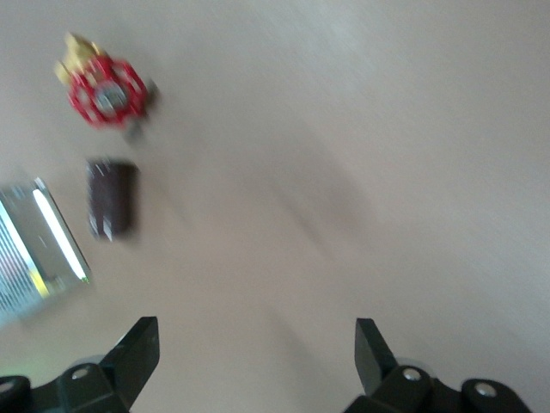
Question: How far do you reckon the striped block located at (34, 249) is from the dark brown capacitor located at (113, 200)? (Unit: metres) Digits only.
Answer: 0.088

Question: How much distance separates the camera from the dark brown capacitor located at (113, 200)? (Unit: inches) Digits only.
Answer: 10.4

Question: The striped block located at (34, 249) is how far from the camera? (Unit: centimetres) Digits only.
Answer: 28.1

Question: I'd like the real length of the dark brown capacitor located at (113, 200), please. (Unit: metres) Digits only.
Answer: 0.064

